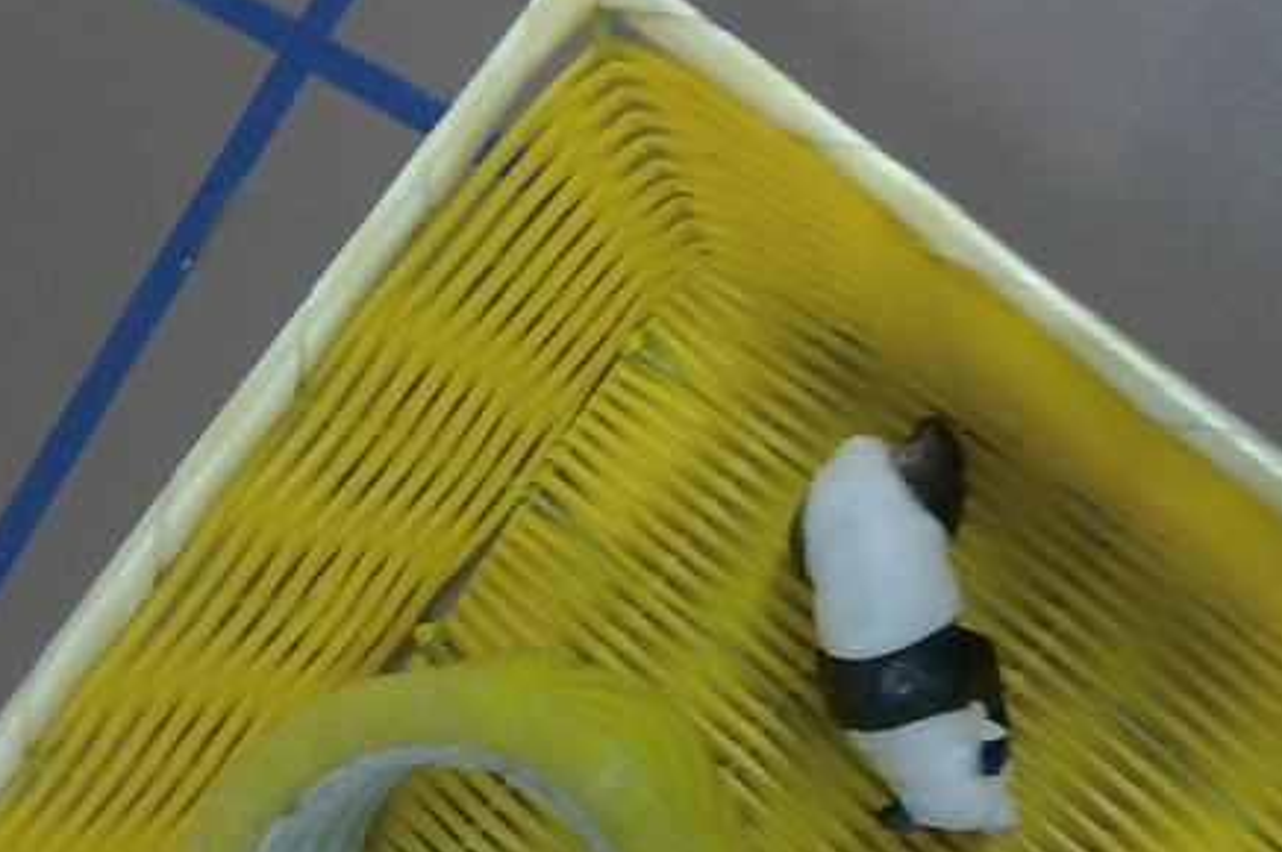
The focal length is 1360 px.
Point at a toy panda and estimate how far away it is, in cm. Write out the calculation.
Location: (910, 677)
Edges: (866, 434), (936, 828)
Size in the image = √((936 - 866)² + (828 - 434)²) = 400 px
True size ≈ 8.0 cm
Distance from the camera = focal length × true size / size in the image = 1360 × 8.0 / 400 = 27.2 cm
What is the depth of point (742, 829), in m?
0.30
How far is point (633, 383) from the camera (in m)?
0.32
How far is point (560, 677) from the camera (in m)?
0.28
